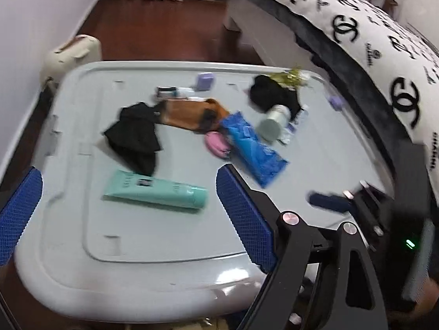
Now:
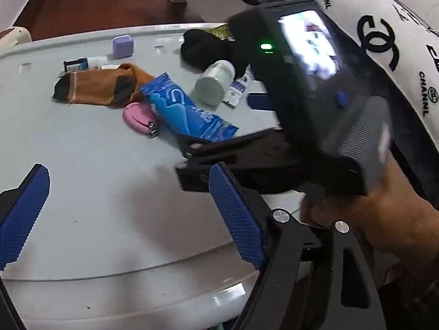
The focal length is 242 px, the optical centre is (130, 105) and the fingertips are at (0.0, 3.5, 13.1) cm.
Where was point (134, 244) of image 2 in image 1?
[211, 239]
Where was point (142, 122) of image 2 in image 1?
[219, 148]
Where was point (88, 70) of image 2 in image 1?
[180, 99]
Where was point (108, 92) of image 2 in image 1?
[195, 120]
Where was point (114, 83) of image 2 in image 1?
[201, 114]
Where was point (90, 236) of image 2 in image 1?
[178, 231]
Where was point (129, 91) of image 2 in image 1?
[211, 122]
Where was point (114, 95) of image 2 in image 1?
[200, 123]
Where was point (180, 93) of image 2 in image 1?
[250, 129]
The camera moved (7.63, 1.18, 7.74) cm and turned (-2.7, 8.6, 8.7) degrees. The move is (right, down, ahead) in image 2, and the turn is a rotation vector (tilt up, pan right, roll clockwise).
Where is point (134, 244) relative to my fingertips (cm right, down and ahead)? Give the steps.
Same point in image 1: (211, 239)
Lens distortion: too large to triangulate
Depth by eye ≈ 18.9 cm
Right of the camera ≈ 0.3 cm
Down from the camera ≈ 12.3 cm
From the fingertips = (right, down, depth) − fingertips = (0.3, 12.3, 18.9) − (0.0, 3.5, 13.1) = (0.3, 8.8, 5.8) cm
Between the fingers? no
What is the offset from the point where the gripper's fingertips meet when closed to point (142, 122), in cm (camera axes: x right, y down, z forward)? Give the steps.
Same point in image 1: (219, 148)
Lens distortion: too large to triangulate
Depth by eye ≈ 28.7 cm
Right of the camera = (x − centre x) × depth / focal length = (142 − 130) × 28.7 / 242 = 1.4 cm
Down from the camera = (y − centre y) × depth / focal length = (122 − 105) × 28.7 / 242 = 2.0 cm
From the fingertips = (right, down, depth) − fingertips = (1.4, 2.0, 28.7) − (0.0, 3.5, 13.1) = (1.4, -1.5, 15.6) cm
Between the fingers? no
